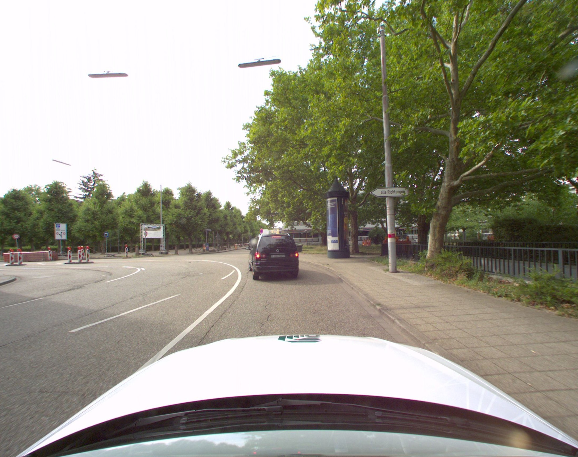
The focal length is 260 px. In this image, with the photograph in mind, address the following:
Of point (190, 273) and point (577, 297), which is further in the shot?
point (190, 273)

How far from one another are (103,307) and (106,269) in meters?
13.4

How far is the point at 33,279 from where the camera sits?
1312 cm

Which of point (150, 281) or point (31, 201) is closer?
point (150, 281)

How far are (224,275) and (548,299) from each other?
33.4 feet

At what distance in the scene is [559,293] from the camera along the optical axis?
4.23m

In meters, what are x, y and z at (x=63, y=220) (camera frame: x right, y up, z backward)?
(-33.11, 1.05, -38.83)

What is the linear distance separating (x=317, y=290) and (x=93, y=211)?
40.4 metres

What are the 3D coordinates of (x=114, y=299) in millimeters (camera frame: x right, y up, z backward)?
(-4684, -1906, -7004)

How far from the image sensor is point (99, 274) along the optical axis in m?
13.9

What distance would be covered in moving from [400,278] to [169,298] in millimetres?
6789

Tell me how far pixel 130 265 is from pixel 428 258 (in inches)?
799

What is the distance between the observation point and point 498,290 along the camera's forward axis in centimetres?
585

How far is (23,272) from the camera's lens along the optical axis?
17.7 metres

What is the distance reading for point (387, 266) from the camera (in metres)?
11.1

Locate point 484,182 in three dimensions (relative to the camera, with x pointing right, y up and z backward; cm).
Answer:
(755, 175, -976)

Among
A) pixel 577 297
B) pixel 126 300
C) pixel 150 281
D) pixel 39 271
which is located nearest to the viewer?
pixel 577 297

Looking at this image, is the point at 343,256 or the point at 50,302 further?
the point at 343,256

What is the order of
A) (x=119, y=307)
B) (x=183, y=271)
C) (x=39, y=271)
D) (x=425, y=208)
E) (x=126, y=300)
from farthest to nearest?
1. (x=39, y=271)
2. (x=183, y=271)
3. (x=425, y=208)
4. (x=126, y=300)
5. (x=119, y=307)

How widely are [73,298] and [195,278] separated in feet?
13.2

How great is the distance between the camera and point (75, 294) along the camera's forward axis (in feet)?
26.8

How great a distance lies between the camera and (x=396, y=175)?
1318 cm

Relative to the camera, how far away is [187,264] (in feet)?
59.4
